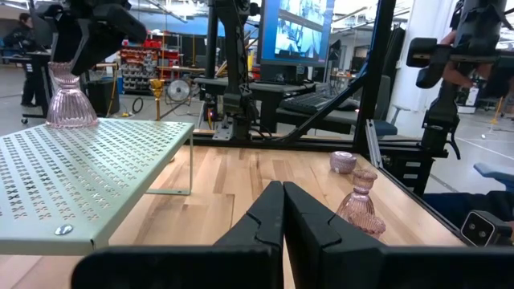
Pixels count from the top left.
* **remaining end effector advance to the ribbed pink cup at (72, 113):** 23.7 centimeters
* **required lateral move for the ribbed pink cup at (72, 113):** left
